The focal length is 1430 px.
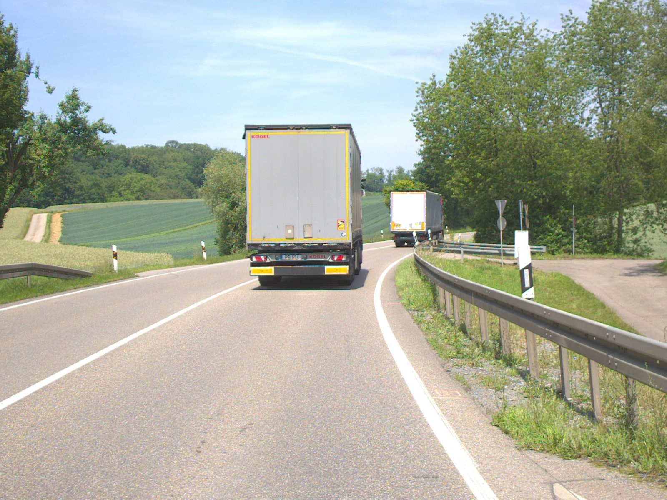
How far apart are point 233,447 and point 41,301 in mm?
20529

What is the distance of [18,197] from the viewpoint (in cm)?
6330

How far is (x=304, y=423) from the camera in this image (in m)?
11.1

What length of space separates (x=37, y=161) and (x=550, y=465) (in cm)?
5775

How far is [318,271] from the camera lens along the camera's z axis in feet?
110

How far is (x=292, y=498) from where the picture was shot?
806 centimetres

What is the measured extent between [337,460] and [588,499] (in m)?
2.00

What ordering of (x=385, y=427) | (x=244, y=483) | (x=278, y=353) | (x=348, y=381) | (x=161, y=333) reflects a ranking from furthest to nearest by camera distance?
(x=161, y=333), (x=278, y=353), (x=348, y=381), (x=385, y=427), (x=244, y=483)

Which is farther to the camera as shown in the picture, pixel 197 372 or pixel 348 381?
pixel 197 372

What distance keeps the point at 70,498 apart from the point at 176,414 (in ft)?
12.2

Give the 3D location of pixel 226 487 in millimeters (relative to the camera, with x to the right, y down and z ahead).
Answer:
(-628, 1381, 8348)

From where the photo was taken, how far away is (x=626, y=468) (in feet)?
29.4

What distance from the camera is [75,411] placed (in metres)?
11.9

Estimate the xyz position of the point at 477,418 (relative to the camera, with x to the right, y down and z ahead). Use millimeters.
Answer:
(1163, 1352, 11575)

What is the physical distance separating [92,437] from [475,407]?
11.4 feet

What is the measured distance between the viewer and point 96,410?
11.9 meters

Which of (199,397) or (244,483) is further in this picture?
(199,397)

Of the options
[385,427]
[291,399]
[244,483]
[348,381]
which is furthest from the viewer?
[348,381]

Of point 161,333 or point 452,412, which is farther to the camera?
point 161,333

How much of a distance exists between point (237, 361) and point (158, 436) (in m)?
5.81

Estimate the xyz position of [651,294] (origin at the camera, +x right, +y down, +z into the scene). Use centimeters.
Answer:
(1249, 174, 5629)

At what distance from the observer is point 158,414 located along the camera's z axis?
11733 millimetres

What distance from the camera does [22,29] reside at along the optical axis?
3498cm
